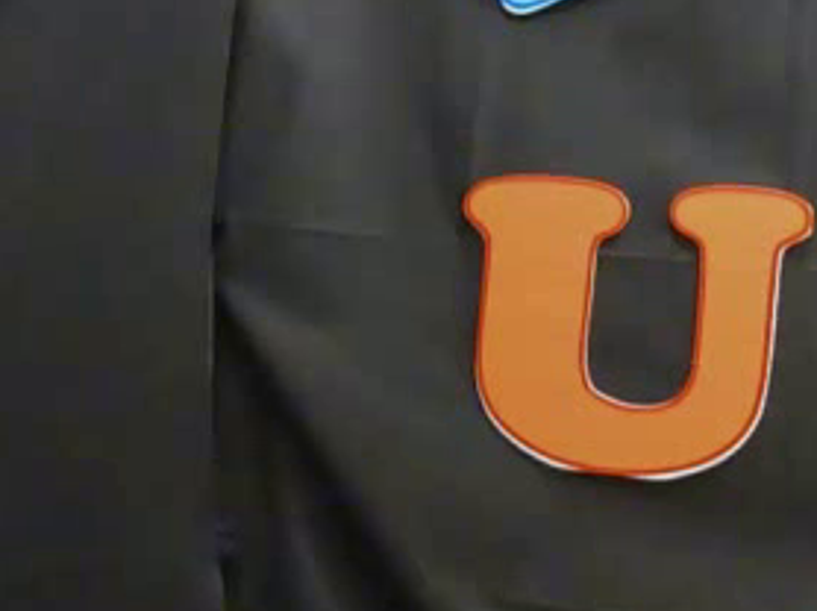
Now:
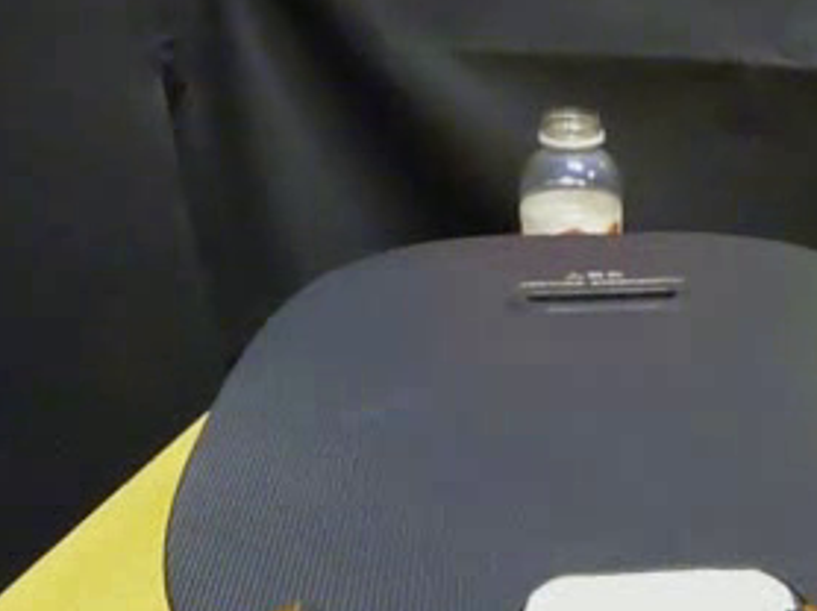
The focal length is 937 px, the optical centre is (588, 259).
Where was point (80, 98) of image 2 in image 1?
[143, 573]
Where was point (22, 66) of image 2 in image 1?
[91, 542]
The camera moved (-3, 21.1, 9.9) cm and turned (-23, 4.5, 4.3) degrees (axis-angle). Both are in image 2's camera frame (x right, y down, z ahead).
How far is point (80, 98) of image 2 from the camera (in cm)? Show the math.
In image 1: (143, 573)
Lens distortion: too large to triangulate
Depth ≈ 73.1 cm
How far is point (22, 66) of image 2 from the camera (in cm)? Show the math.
In image 1: (91, 542)
Lens distortion: too large to triangulate
Depth ≈ 67.3 cm
